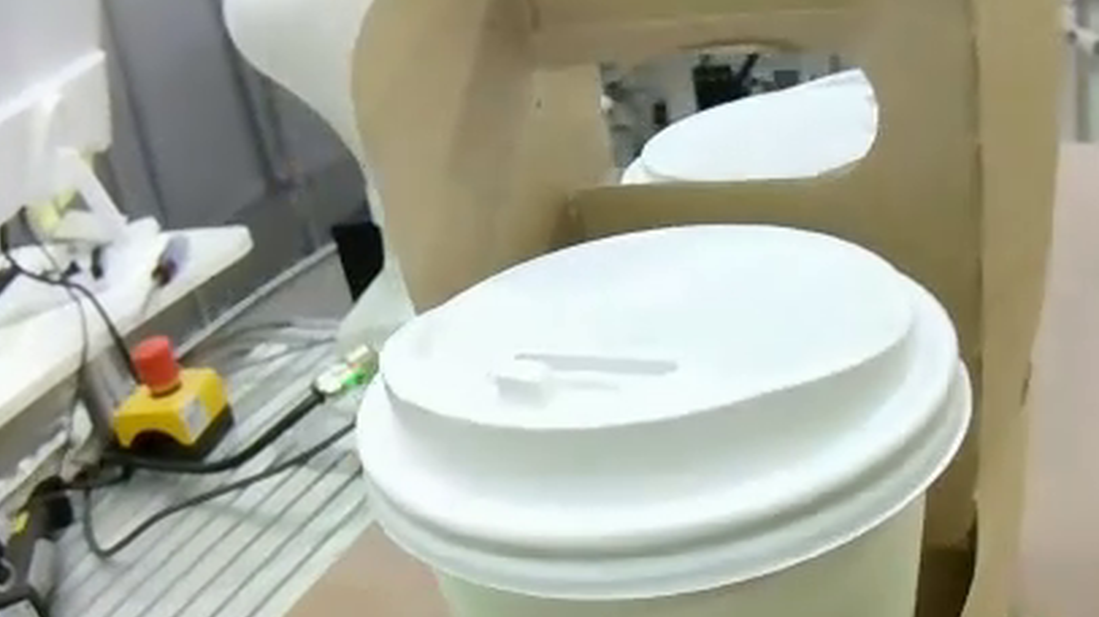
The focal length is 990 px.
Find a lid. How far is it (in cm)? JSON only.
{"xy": [653, 412], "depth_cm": 10.9}
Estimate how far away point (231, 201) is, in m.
3.550
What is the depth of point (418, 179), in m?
0.164
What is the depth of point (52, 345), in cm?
79.0
